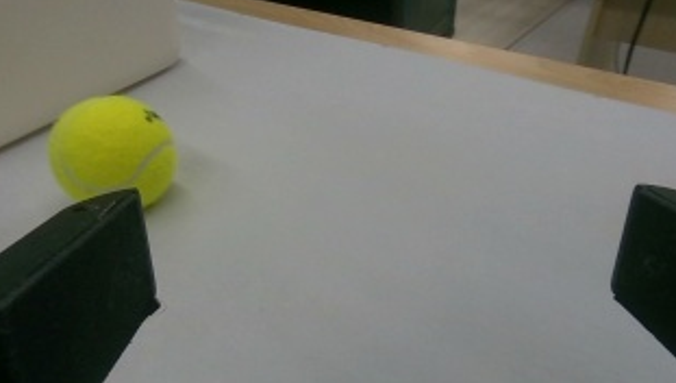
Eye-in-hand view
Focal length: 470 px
Input: Judging from the image, how far is the spot at pixel column 283, row 162 from the spot at pixel column 427, row 3 (cm)?
Output: 179.7 centimetres
Input: Tell me the distance from the viewpoint to the ball at column 111, row 149. Use cm.
Output: 24.7 centimetres
Input: how far away is the spot at pixel column 129, row 125 from the camera in this shot
Use cm.
Output: 25.5 centimetres
Input: What's the distance to the spot at pixel column 357, row 255 from the camera position (cm)?
Output: 24.8 centimetres
Input: At what distance from the camera does the spot at pixel column 427, row 290 appear (cm)?
Output: 22.6 centimetres
Input: How far is the spot at pixel column 427, row 3 from me, looking through this camera (cm)?
Output: 191.4 centimetres
